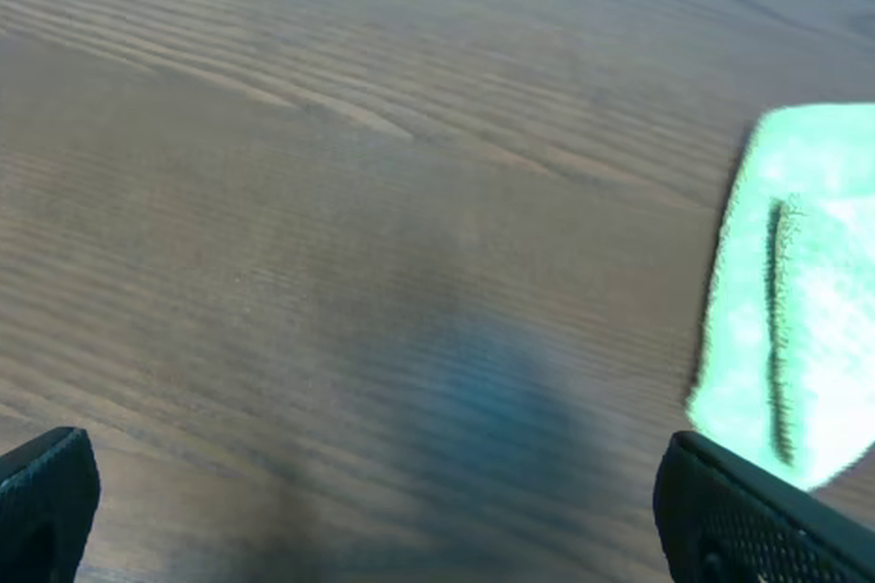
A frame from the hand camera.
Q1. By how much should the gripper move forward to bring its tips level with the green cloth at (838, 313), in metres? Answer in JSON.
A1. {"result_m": 0.162}

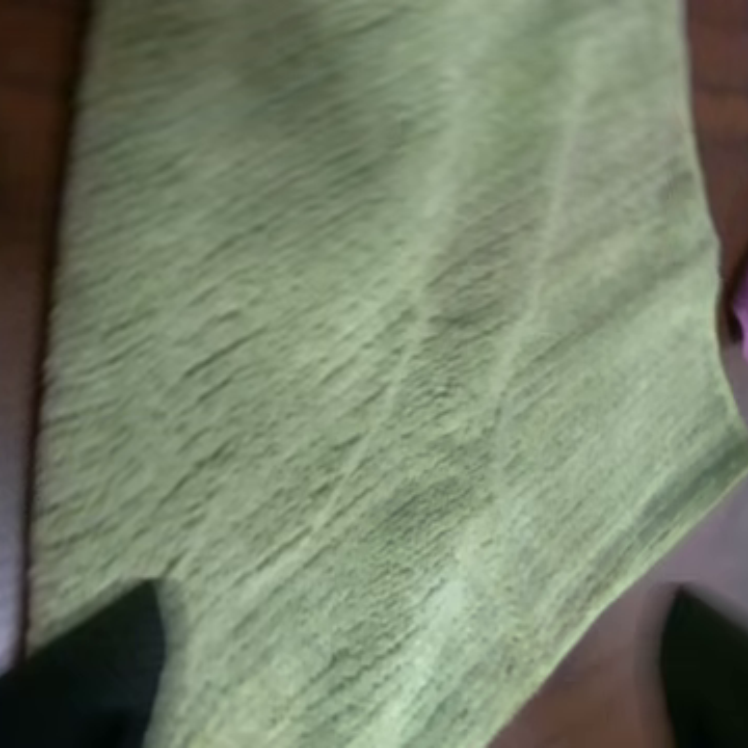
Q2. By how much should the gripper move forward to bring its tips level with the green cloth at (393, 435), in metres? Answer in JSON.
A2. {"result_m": 0.110}

